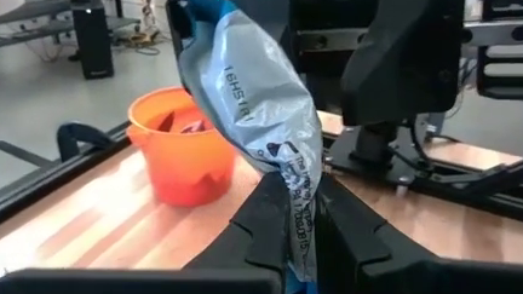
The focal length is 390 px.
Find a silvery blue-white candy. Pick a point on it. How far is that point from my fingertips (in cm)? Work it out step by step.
Where the fingertips would meet: at (296, 194), depth ~ 11.0 cm
Silvery blue-white candy: at (248, 97), depth ~ 10.6 cm
Ahead = object depth - fingertip depth = 10.6 - 11.0 = -0.4 cm
Right of the fingertips ~ -1.3 cm
Down from the fingertips ~ -2.7 cm
Distance = sqrt(ahead**2 + right**2 + down**2) = sqrt((-0.4)**2 + (-1.3)**2 + (-2.7)**2) = 3.0 cm
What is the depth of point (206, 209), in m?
0.51
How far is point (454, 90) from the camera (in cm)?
15.9
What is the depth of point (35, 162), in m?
2.25
